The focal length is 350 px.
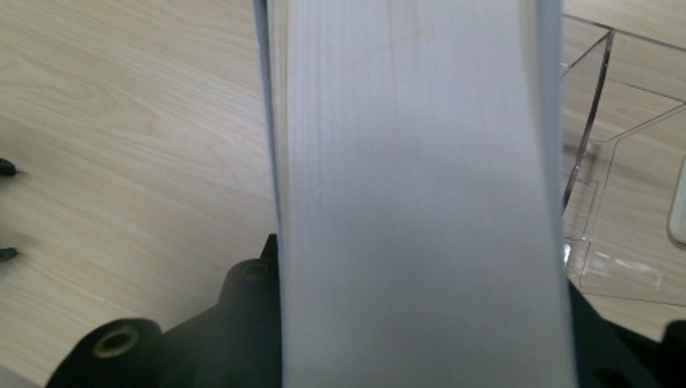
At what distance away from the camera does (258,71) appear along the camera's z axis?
347 millimetres

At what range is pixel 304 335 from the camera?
62 millimetres

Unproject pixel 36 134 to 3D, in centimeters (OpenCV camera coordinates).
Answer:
(-30.4, -5.8, 34.7)

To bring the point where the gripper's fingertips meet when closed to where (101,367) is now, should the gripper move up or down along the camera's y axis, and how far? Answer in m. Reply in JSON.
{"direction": "down", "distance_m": 0.021}

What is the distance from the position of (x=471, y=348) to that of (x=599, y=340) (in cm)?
2.4

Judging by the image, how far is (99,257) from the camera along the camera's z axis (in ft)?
1.058

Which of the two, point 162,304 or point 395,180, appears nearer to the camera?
point 395,180

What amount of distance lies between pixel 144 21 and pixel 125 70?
0.057 meters

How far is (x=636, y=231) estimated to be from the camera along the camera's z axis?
1.023ft

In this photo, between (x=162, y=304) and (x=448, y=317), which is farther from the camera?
(x=162, y=304)

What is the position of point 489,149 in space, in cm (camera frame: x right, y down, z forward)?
(2.7, -0.8, 6.6)

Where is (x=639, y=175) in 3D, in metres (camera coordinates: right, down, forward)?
(0.273, -0.016, 0.321)

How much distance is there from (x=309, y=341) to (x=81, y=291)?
0.351 meters

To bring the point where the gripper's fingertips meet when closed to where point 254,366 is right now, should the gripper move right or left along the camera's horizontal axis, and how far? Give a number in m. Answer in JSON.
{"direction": "left", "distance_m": 0.023}

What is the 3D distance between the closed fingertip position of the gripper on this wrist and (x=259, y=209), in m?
0.229

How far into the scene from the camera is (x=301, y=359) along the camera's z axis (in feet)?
0.199

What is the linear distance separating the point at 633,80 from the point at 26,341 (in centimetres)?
61.3

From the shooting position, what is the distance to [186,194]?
32.9cm

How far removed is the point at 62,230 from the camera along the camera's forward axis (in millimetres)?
329

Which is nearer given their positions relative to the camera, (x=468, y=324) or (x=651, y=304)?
(x=468, y=324)

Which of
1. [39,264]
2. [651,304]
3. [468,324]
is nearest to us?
[468,324]

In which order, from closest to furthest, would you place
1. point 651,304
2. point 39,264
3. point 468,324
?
point 468,324
point 651,304
point 39,264

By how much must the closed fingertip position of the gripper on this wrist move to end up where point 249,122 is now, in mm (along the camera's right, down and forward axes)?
(-98, -75, 227)

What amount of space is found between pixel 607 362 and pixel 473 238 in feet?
0.095

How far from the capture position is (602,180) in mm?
321

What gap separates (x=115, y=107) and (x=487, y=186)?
38.9 cm

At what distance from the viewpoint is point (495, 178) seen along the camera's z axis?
6.5 centimetres
